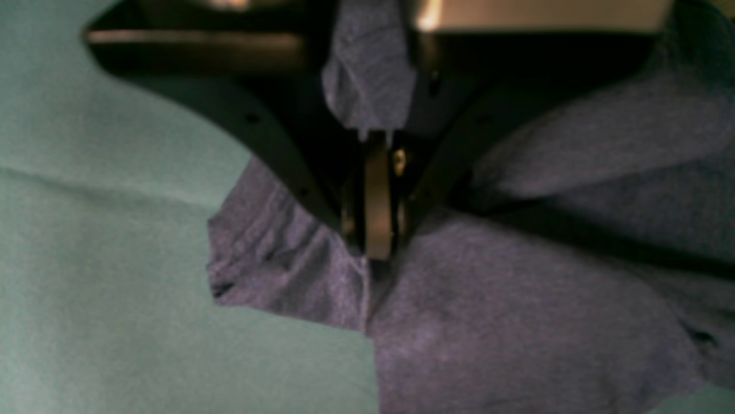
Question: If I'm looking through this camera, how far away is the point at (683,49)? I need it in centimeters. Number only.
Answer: 16.5

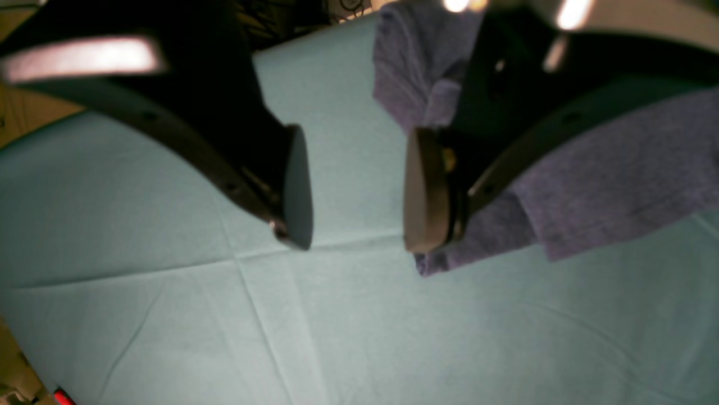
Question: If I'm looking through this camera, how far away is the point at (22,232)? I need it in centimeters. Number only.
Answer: 39.1

